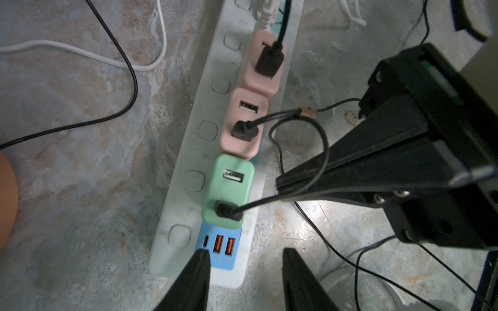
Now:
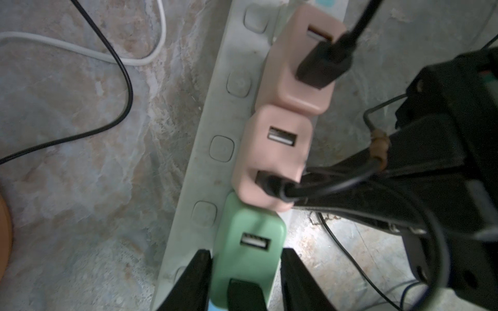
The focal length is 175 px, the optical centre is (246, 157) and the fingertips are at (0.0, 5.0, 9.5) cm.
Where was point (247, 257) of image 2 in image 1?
[228, 187]
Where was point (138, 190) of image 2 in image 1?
[137, 168]
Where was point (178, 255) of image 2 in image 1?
[173, 214]
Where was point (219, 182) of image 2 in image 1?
[206, 155]
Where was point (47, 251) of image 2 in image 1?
[49, 222]
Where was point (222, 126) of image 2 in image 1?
[208, 114]
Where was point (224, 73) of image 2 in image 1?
[210, 76]
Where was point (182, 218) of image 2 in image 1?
[176, 184]
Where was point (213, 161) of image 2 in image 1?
[201, 140]
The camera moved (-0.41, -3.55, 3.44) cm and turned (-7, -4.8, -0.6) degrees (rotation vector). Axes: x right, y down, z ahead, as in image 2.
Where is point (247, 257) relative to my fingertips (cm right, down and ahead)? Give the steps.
Same point in image 1: (228, 187)
Lens distortion: small
Corrected for the turn = (228, 187) rotated by (7, 4.8, 0.6) degrees = (243, 165)
Parallax in y = 165 − 257 = -92 px
Pixels from centre = 165 − 157 = 8 px
Depth = (focal length × move down − pixels from centre × move ahead) / parallax = (175 × (-3.55) − 8 × 3.44) / (-92) = (-621.25 − 27.52) / (-92) = -648.77 / (-92) = 7.1 cm
Right of the camera ≈ 0.0 cm
Down from the camera ≈ 3.8 cm
Offset = (right, down, depth) − fingertips = (0.0, 3.8, 7.1) − (0.0, 5.0, 9.5) = (0.0, -1.2, -2.4) cm
Would the fingertips close on that exact spot? no
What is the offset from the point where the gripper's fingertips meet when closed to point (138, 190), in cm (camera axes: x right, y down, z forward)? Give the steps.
Same point in image 1: (137, 168)
Lens distortion: small
Corrected for the turn = (137, 168) rotated by (7, 4.8, 0.6) degrees = (156, 146)
Parallax in y = 146 − 190 = -44 px
Pixels from centre = 146 − 157 = -11 px
Depth = (focal length × move down − pixels from centre × move ahead) / parallax = (175 × (-3.55) − (-11) × 3.44) / (-44) = (-621.25 − (-37.84)) / (-44) = -583.41 / (-44) = 13.3 cm
Right of the camera ≈ -8.3 cm
Down from the camera ≈ 2.3 cm
Offset = (right, down, depth) − fingertips = (-8.3, 2.3, 13.3) − (0.0, 5.0, 9.5) = (-8.3, -2.7, 3.8) cm
Would the fingertips close on that exact spot? no
